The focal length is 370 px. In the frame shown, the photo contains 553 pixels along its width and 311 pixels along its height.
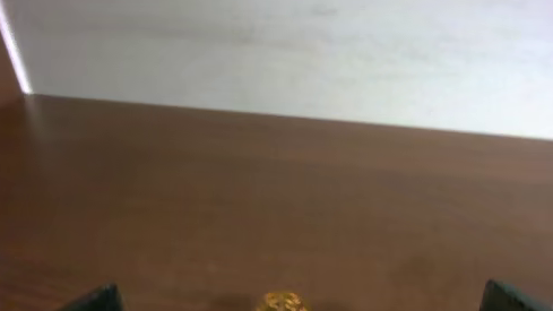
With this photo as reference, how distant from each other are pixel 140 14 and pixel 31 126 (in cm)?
24.0

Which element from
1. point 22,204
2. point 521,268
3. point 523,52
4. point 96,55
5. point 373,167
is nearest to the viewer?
point 521,268

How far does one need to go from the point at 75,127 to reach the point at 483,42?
62.6cm

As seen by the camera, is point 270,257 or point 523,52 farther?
point 523,52

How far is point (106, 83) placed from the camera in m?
0.682

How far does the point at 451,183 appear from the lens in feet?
1.487

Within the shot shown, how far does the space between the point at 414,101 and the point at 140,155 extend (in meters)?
0.421

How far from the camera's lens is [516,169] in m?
0.491

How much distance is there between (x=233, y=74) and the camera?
628 mm

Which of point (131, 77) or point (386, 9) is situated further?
point (131, 77)

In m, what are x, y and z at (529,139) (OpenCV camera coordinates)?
(0.419, -0.027, 0.573)

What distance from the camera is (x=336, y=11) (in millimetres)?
553

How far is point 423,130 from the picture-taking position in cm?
59.6

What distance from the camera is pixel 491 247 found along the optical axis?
351mm

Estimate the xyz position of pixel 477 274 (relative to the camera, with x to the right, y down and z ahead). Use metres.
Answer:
(0.186, 0.109, 0.319)

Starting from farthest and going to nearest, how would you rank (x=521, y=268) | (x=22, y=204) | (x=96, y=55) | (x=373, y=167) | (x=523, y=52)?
(x=96, y=55), (x=523, y=52), (x=373, y=167), (x=22, y=204), (x=521, y=268)

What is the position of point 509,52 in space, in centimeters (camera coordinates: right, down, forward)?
(34.7, -15.4, 52.4)

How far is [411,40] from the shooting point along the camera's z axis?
0.547m

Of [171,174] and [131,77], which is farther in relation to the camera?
[131,77]

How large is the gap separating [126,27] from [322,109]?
349 millimetres

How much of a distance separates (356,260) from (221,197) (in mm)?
171

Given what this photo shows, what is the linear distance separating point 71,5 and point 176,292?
543 millimetres

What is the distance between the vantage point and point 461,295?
298 millimetres
